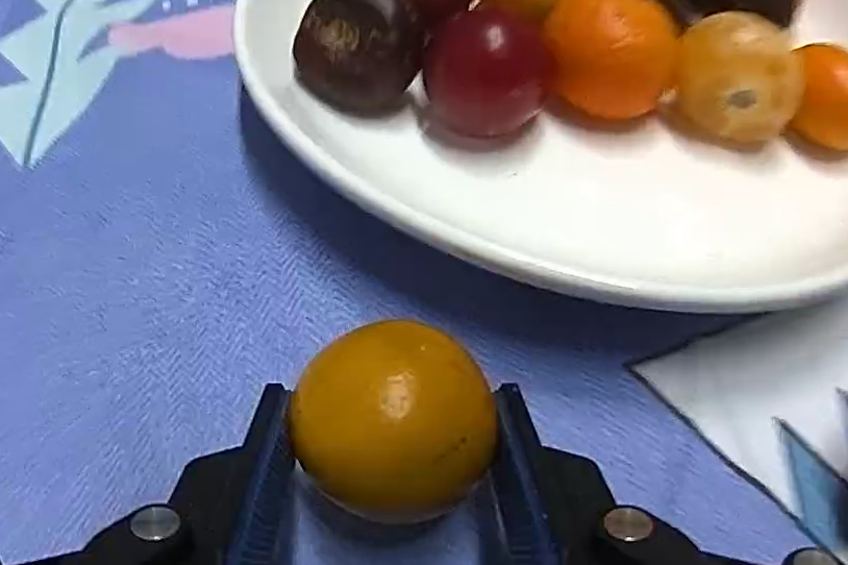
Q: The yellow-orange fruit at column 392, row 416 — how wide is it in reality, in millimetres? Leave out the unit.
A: 35
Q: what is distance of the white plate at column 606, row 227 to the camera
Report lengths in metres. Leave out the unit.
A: 0.169
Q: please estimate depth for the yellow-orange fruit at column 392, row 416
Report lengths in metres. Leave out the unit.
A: 0.098
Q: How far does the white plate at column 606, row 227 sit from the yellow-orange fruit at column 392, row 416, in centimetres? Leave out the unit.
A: 9.8
